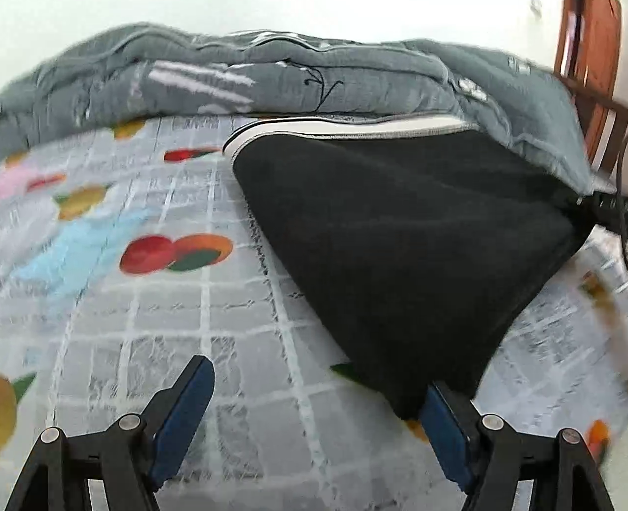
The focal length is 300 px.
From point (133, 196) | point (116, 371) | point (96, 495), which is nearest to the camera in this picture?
point (96, 495)

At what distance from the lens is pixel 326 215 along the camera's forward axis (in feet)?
0.565

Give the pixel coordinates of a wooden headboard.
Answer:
[617,140]

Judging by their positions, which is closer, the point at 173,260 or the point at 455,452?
the point at 455,452

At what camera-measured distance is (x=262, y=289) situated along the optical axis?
0.158 meters

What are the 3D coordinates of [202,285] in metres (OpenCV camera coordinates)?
(-0.060, 0.015, 0.156)

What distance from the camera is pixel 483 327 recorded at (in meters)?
0.113

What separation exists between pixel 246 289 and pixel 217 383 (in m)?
0.056

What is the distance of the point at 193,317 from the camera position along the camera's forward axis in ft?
0.448

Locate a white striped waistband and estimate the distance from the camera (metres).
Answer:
(344, 128), 0.297 metres

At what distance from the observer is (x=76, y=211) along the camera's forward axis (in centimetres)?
22.7

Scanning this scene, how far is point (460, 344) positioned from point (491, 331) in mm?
18

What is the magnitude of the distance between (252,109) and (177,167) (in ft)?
0.686

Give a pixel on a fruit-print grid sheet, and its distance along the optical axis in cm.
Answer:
(117, 313), 13.0 cm

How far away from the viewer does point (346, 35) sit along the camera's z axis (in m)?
0.673

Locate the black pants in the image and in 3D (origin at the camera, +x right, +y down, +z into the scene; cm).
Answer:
(403, 244), at (4.3, -0.6, 14.2)

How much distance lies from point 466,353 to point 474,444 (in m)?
0.052

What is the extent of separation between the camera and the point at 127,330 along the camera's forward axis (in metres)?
0.123

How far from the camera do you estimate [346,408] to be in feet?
0.357

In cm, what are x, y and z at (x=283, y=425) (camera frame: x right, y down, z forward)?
(-1.1, 6.3, 10.0)

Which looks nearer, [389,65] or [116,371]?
[116,371]
